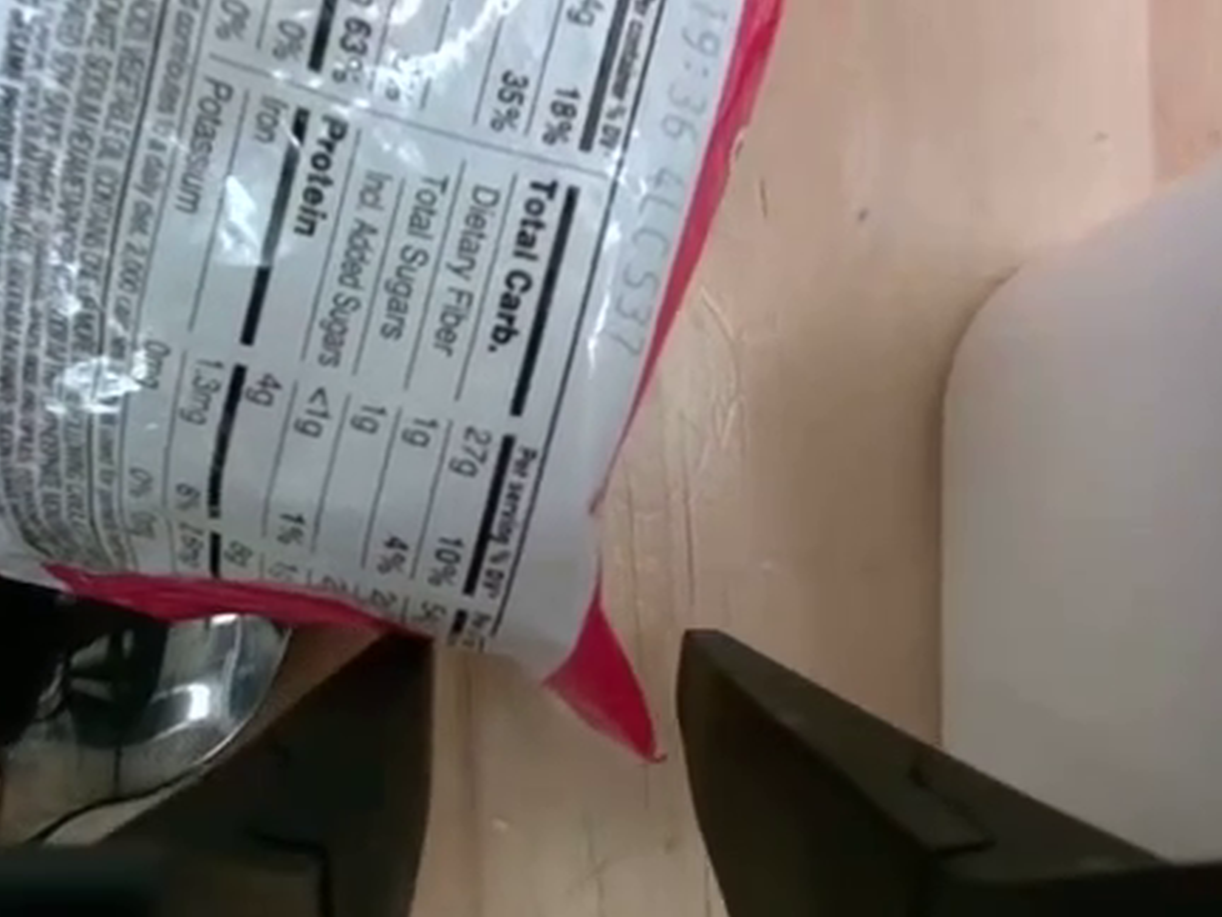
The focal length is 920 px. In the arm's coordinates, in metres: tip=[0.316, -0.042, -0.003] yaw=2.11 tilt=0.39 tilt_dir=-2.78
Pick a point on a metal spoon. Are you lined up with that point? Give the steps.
Metal spoon: at (114, 697)
Going straight down, the gripper lands at: (564, 665)
Offset right in the image ≈ -0.055 m
Offset up in the image ≈ -0.004 m
Image right, in the arm's axes = (cos(yaw), sin(yaw)) = (cos(2.11), sin(2.11)) = (-0.513, 0.858)
Image up, in the arm's axes = (-sin(yaw), cos(yaw)) = (-0.858, -0.513)
Move = offset right * image right + offset up * image up = -0.055 * (-0.513, 0.858) + (-0.004) * (-0.858, -0.513) = (0.032, -0.045) m
Target = tip + move = (0.316, -0.042) + (0.032, -0.045) = (0.348, -0.087) m
Distance to move = sqrt(0.032^2 + (-0.045)^2) = 0.055 m
Lined up (within 0.02 m)? 0.055 >= 0.02, so no
